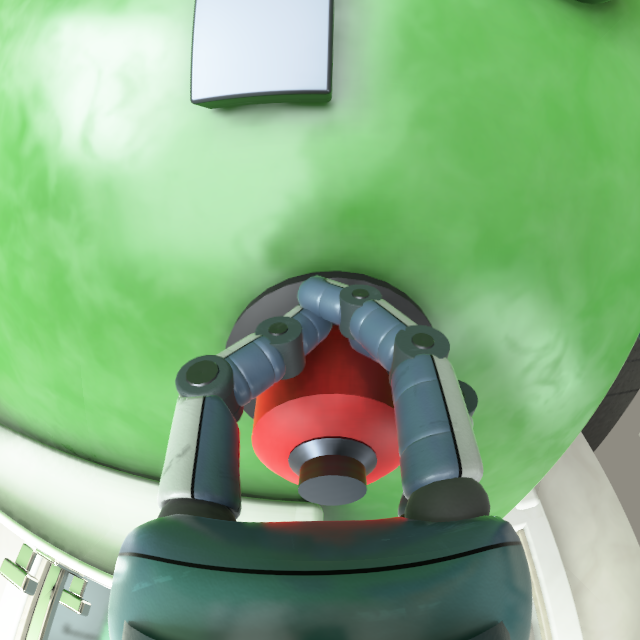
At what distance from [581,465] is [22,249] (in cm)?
245.5

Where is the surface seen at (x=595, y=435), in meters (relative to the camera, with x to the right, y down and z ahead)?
(2.224, 0.932, 1.640)

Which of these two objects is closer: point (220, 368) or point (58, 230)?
point (220, 368)

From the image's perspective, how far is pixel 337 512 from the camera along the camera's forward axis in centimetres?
26.1

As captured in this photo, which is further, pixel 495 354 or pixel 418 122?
pixel 495 354

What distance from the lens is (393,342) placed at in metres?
0.079

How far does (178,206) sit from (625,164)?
9.26 inches

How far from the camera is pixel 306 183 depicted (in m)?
0.116

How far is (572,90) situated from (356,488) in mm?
202

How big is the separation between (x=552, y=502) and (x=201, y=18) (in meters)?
2.088

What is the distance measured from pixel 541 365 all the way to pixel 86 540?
38.9cm

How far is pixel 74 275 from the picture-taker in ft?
0.453

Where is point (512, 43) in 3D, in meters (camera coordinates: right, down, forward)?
(0.083, -0.119, 0.075)

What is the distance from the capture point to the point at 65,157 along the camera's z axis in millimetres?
103

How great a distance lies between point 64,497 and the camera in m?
0.195

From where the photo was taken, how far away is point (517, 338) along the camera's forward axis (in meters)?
0.151

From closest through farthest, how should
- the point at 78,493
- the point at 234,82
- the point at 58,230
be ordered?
the point at 234,82
the point at 58,230
the point at 78,493

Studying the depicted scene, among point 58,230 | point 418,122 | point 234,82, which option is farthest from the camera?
point 58,230

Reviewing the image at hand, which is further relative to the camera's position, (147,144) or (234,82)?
(147,144)

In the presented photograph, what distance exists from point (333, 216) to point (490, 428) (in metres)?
0.185

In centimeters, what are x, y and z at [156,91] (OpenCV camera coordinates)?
(-7.0, -9.8, 9.3)

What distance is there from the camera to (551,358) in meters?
0.158

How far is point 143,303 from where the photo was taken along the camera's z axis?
14.7cm
